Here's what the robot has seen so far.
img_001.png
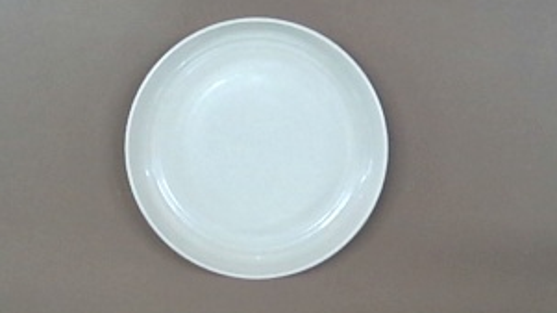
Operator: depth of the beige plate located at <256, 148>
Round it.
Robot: 0.56 m.
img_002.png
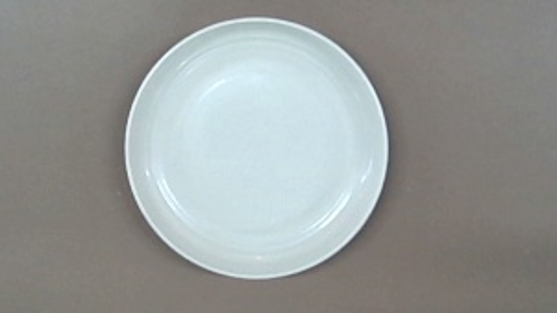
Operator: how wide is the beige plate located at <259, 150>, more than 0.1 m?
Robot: Yes.
